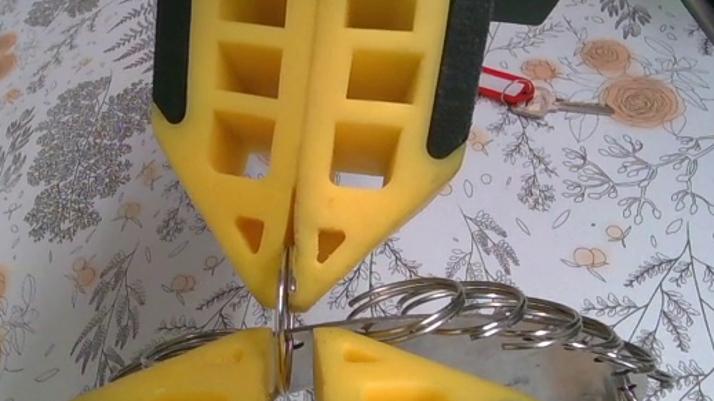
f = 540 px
If you swept your gaze across the photo from one side edge to the other, which edge, right or left, should you start from to reach the metal key at (545, 102) as early as possible?
Answer:
right
Looking at this photo's reflection in a mirror, which side of the picture is the metal key at (545, 102) on, left or right?
Answer:
left
